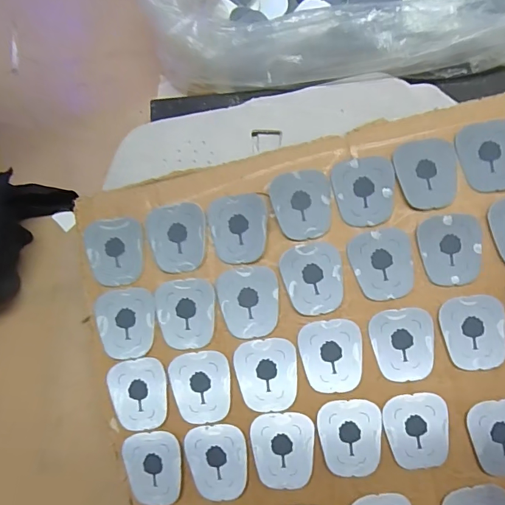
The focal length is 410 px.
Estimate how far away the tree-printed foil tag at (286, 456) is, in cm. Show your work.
Edge pixels: (285, 412), (285, 490)
Real size ≈ 4.2 cm
Size in pixels = 490 - 412 = 78 px
Depth = focal length · real size / size in pixels = 410 · 4.2 / 78 = 22.1 cm
